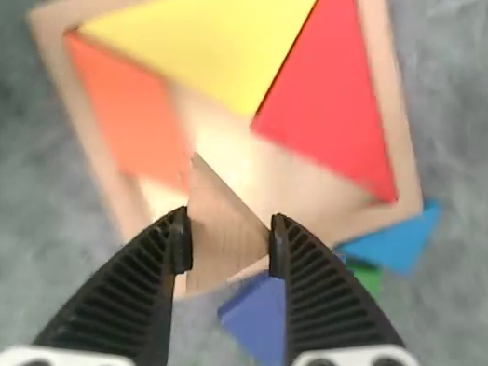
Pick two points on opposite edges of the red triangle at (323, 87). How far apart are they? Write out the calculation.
Actual size ~ 4.0 cm
Edge pixels: (264, 100), (368, 78)
Apparent size = sqrt((368 - 264)**2 + (100 - 78)**2) = 106 px
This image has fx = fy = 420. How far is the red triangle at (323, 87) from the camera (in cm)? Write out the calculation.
Depth = focal length * actual size / apparent size = 420 * 4.0 / 106 = 15.8 cm
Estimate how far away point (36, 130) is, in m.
0.161
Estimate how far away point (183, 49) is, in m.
0.151
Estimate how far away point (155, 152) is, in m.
0.162
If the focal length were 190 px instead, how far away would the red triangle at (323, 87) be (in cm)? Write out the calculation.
Depth = focal length * actual size / apparent size = 190 * 4.0 / 106 = 7.2 cm
